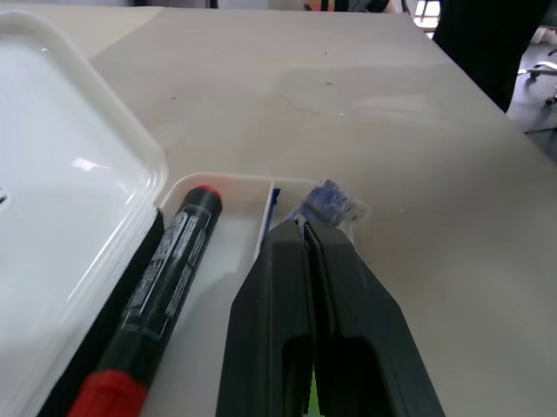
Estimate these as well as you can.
**Question:** Can you tell how far the spot at pixel (348, 130) is from the camera, in centimetres?
**Answer:** 25.3

**Question:** From the camera's point of view, is the spot at pixel (49, 358) more than 5 centimeters away?
**Answer:** Yes.

**Question:** What's nearer the camera in this picture, the spot at pixel (57, 370) or the spot at pixel (326, 117)?
**Answer:** spot at pixel (57, 370)

**Question:** From the camera, how far is the spot at pixel (57, 62), in centimetres?
**Answer:** 14.4

**Question:** Quick one: depth of the spot at pixel (185, 249), in centimetres?
**Answer:** 14.0

**Question:** From the camera, how far is the spot at pixel (181, 294), in centimetres?
**Answer:** 13.2

**Question:** Distance of the spot at pixel (326, 117) relative to the spot at pixel (181, 294), in centimetres?
**Answer:** 18.8

